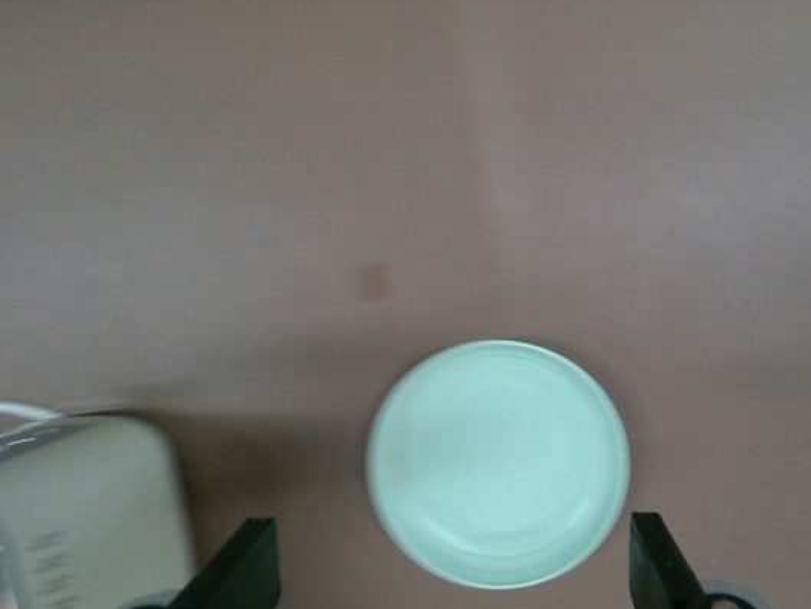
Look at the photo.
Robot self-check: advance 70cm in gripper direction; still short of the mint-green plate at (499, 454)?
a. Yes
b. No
b
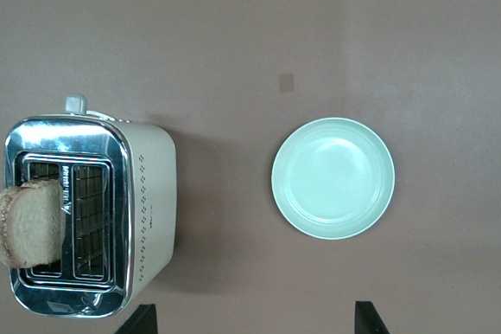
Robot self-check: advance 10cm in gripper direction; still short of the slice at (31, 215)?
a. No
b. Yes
b
